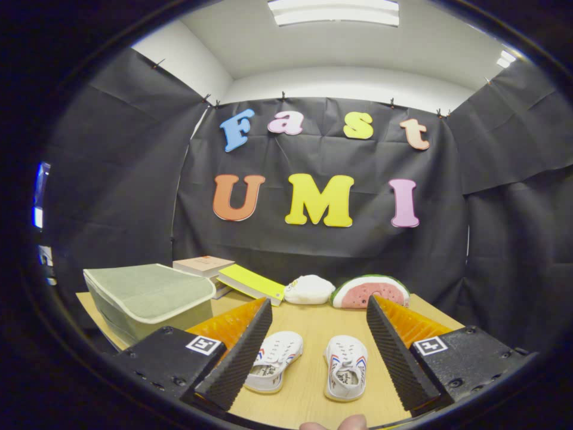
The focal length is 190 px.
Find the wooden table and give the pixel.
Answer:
(317,394)

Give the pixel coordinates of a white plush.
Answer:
(308, 289)

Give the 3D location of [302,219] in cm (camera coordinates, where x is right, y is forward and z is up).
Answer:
(8.7, 102.5, -2.7)

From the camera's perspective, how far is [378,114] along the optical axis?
1030 millimetres

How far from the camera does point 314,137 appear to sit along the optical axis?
1.097 meters

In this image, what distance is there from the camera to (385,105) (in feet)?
3.364

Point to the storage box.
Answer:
(150, 298)

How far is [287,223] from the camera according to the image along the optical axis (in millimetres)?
1036

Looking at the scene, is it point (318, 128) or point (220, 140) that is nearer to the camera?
point (318, 128)

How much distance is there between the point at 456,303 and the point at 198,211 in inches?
69.26

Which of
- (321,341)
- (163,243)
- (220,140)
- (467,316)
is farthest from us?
(220,140)

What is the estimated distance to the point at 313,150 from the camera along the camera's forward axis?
3.548 feet

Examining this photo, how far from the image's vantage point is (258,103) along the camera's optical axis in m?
1.270

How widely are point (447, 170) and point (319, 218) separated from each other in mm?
883

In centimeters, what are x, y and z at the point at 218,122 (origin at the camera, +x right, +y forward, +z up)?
(-58.6, 130.4, 83.3)

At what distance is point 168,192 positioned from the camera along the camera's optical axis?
1106 millimetres

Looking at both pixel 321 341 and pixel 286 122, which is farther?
pixel 286 122

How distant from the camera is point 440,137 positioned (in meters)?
0.873

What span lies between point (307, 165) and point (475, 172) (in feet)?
3.412

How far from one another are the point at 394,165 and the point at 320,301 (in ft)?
3.042

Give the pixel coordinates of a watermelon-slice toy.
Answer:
(370,291)
